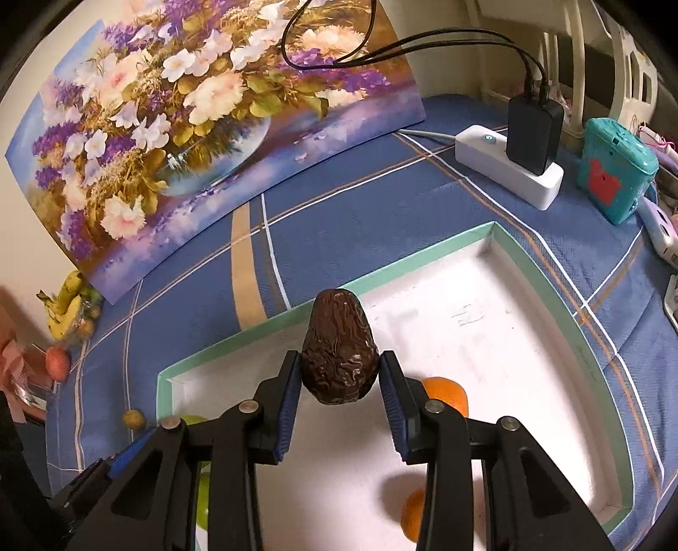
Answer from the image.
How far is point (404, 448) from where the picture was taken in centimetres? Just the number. 7
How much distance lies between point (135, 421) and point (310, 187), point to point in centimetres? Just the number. 32
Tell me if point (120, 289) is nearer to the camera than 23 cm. nope
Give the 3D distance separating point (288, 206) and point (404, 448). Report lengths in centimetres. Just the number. 26
